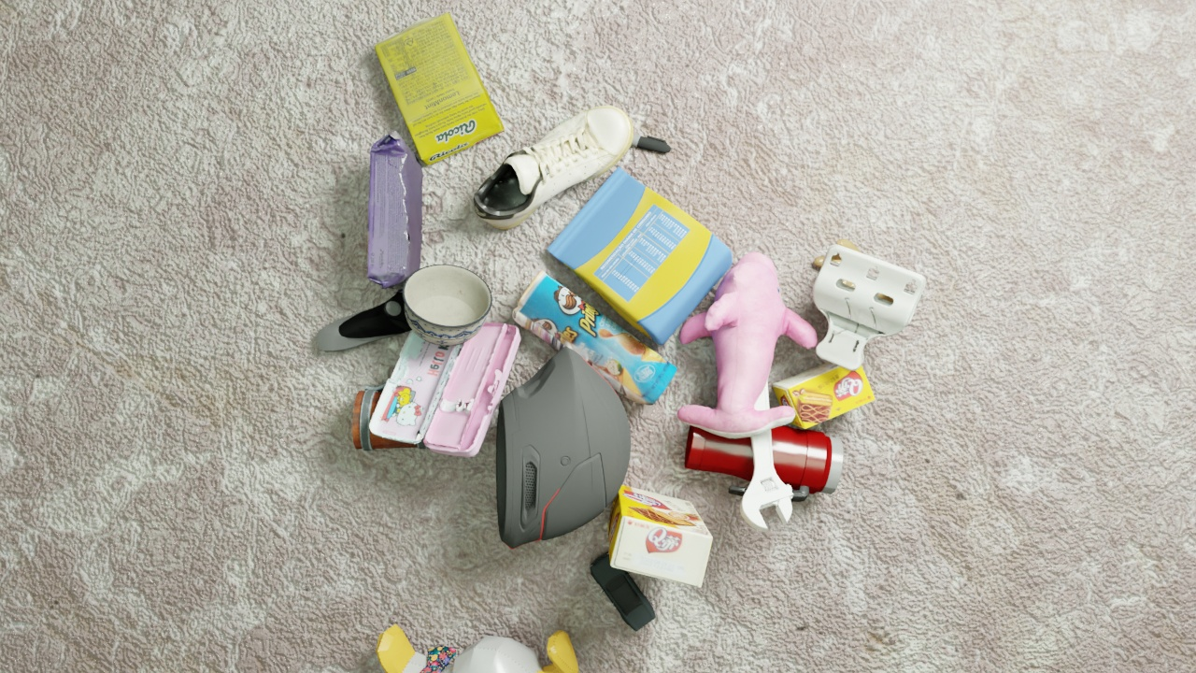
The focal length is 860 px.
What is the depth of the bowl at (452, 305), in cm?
113.1
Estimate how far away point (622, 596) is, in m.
1.159
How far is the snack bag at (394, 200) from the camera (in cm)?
115.1
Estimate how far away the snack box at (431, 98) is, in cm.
117.9
